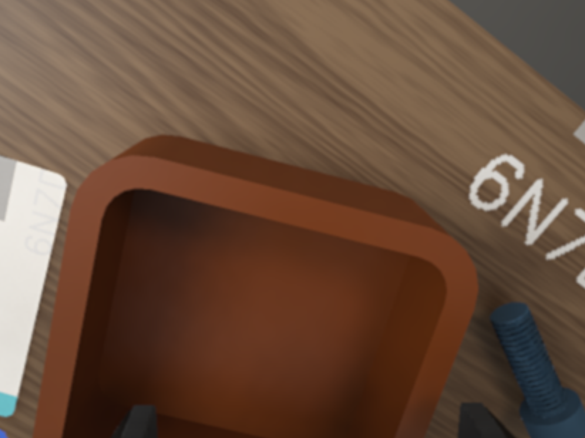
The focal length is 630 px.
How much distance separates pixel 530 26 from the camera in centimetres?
18.0

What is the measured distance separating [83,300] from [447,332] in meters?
0.09

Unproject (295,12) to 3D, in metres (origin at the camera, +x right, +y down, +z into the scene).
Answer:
(0.001, -0.057, 0.177)

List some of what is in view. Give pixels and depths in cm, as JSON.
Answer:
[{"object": "tray", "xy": [248, 317], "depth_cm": 19.5}, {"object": "bolt", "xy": [538, 381], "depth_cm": 19.1}]

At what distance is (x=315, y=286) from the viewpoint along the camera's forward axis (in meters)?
0.19

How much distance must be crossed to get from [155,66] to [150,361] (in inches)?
3.58

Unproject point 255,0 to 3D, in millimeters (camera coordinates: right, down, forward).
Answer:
(-10, -59, 176)

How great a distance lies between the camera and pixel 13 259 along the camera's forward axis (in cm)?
18.9

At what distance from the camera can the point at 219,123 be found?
183 millimetres

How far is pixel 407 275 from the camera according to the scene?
0.619 ft

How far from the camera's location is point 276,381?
0.657 feet

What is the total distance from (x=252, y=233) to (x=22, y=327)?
0.08 m

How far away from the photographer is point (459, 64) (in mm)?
182

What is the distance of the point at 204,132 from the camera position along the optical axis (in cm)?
18.3
